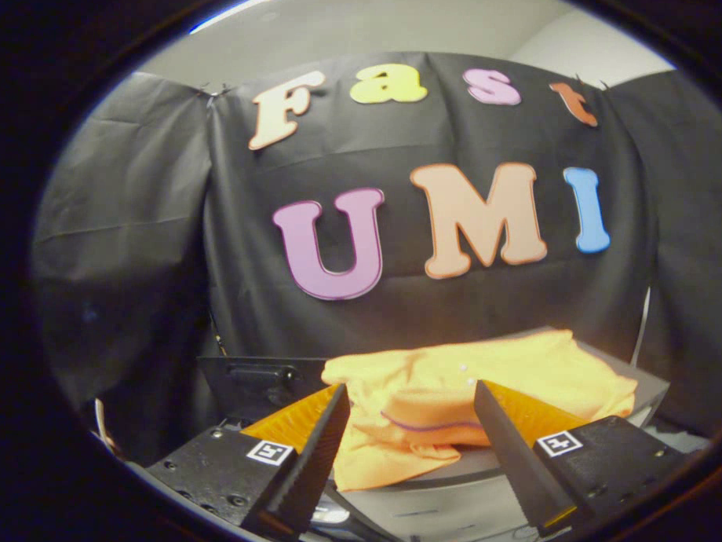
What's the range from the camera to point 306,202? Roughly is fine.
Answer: Its depth is about 630 millimetres.
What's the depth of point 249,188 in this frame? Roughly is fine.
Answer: It's about 660 millimetres away.
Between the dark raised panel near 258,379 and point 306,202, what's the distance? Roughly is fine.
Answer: They're about 482 millimetres apart.
